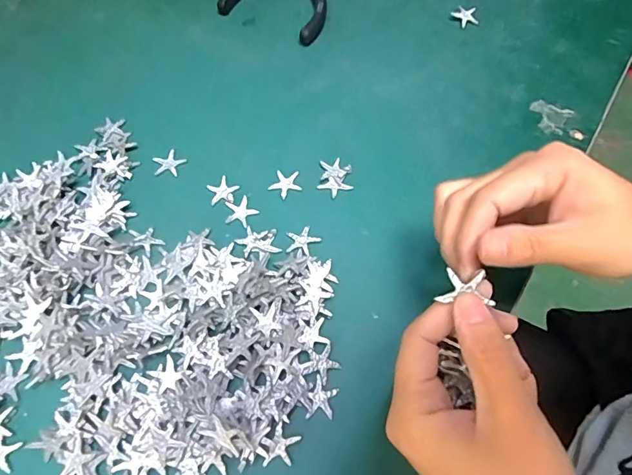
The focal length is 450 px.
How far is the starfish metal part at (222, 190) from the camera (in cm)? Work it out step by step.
Endpoints: (206, 187), (239, 187)
Actual size ~ 2.4 cm
Apparent size = 239 - 206 = 33 px
Depth = focal length * actual size / apparent size = 450 * 2.4 / 33 = 32.7 cm
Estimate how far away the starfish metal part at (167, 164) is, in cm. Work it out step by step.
Endpoints: (152, 160), (187, 160)
Actual size ~ 2.6 cm
Apparent size = 187 - 152 = 35 px
Depth = focal length * actual size / apparent size = 450 * 2.6 / 35 = 33.4 cm
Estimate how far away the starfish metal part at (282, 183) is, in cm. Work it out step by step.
Endpoints: (267, 188), (302, 188)
Actual size ~ 2.5 cm
Apparent size = 302 - 267 = 35 px
Depth = focal length * actual size / apparent size = 450 * 2.5 / 35 = 32.1 cm
